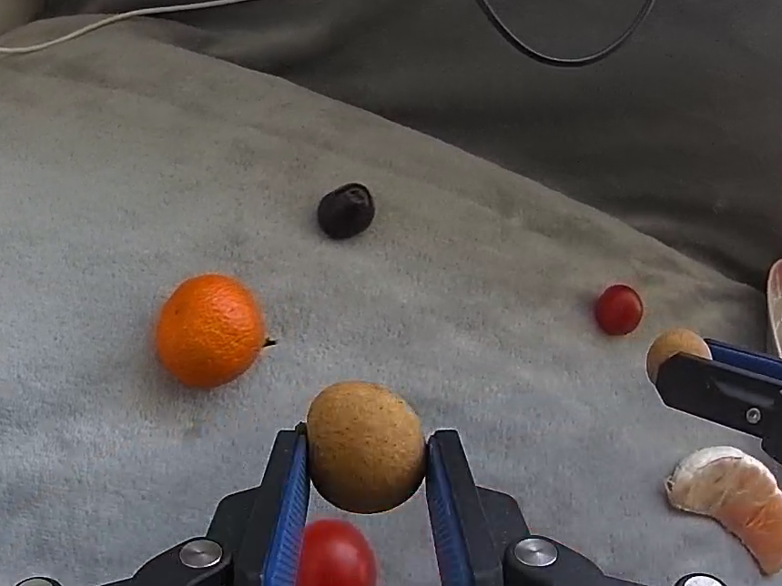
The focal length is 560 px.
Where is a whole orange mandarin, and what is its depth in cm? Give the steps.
Location: (208, 328)
Edges: (167, 373), (249, 291)
Apparent span = sqrt((249 - 167)**2 + (373 - 291)**2) = 116 px
True span ~ 3.7 cm
Depth = focal length * true span / apparent span = 560 * 3.7 / 116 = 17.9 cm
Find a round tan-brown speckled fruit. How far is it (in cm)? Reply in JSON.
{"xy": [366, 447], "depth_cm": 11.1}
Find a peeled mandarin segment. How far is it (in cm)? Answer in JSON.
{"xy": [739, 506], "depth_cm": 22.8}
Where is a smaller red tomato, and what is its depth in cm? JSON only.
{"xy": [618, 308], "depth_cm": 25.6}
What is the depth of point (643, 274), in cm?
29.6
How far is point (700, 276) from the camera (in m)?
0.319
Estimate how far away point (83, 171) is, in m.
0.207
